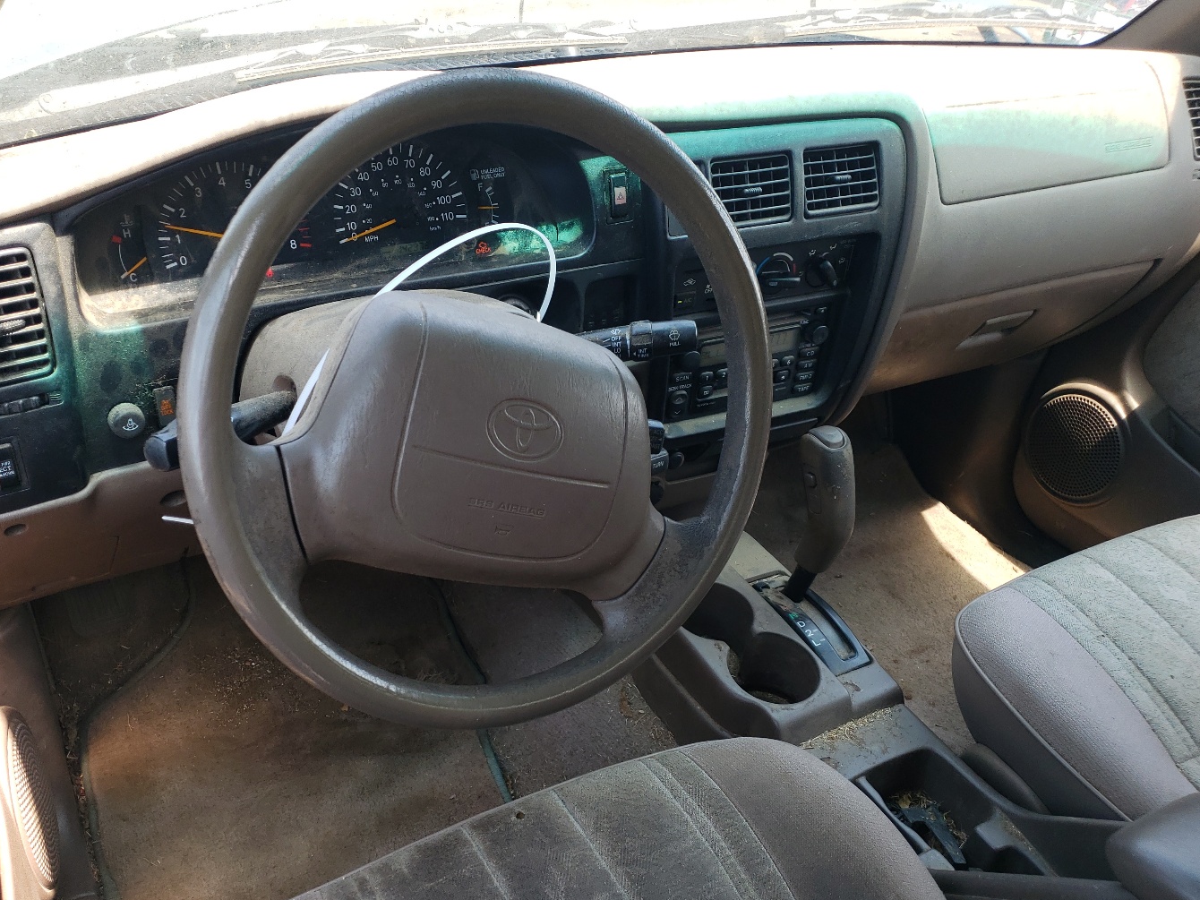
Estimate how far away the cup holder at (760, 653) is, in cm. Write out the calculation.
Opposite edges: (714, 583), (846, 720)
True span ≈ 18.0 cm
Apparent span = √((846 − 714)² + (720 − 583)²) = 190 px
Focal length ≈ 1080 px
Depth = focal length × true span / apparent span = 1080 × 18.0 / 190 = 102.3 cm
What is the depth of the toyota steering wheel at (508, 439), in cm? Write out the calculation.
Opposite edges: (471, 70), (471, 725)
True span ≈ 40.1 cm
Apparent span = 725 − 70 = 655 px
Depth = focal length × true span / apparent span = 1080 × 40.1 / 655 = 66.1 cm
